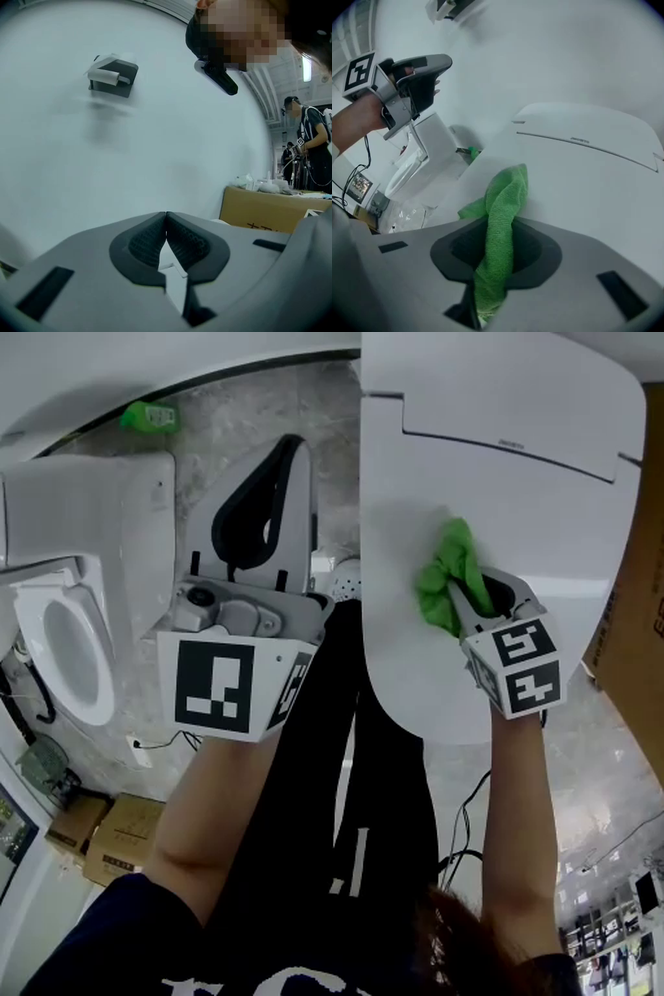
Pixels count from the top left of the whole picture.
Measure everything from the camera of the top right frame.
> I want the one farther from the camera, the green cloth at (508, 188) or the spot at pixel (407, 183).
the spot at pixel (407, 183)
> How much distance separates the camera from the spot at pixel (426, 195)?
around 737 mm
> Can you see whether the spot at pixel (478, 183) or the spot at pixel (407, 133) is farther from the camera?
the spot at pixel (407, 133)
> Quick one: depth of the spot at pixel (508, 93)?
around 418 mm
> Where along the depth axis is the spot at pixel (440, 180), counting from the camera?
around 778 mm
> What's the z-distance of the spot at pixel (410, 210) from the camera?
around 946 mm
